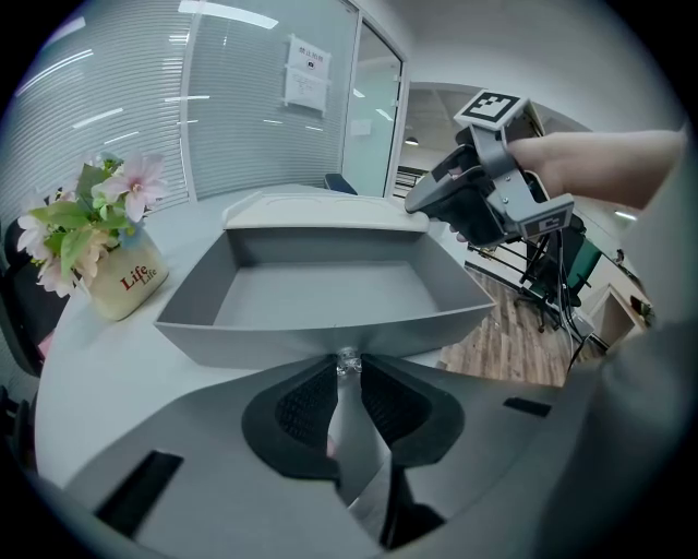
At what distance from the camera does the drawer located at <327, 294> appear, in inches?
6.6 inches.
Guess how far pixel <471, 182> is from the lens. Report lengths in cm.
The depth is 13.9 centimeters.
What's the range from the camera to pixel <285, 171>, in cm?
Looks like 89.6 centimeters.
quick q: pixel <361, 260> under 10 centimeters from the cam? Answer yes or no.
no
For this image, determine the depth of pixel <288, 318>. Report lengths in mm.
Depth: 145 millimeters.
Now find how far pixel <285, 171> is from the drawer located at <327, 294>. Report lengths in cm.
Roughly 106.4 centimeters in a straight line.
